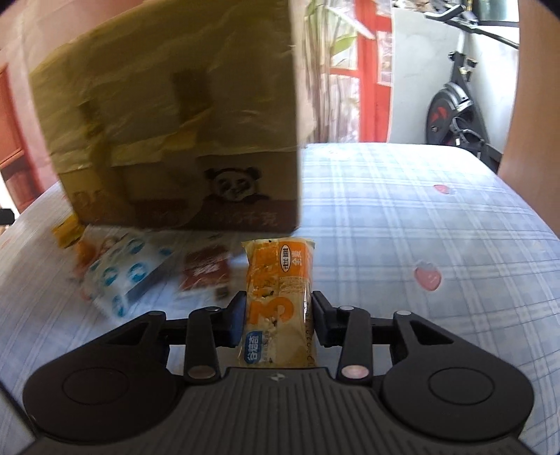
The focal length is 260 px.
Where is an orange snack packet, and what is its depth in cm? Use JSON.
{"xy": [278, 308], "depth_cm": 11.1}
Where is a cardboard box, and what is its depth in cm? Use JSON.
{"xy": [181, 116], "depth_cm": 17.0}
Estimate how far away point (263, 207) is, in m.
0.21
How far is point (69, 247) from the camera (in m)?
0.24
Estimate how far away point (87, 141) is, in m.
0.19
